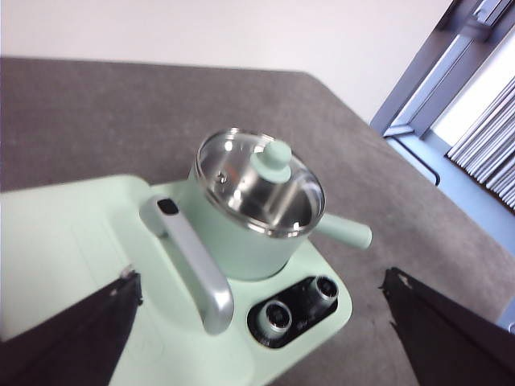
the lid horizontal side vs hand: Left.
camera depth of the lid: 15 inches.
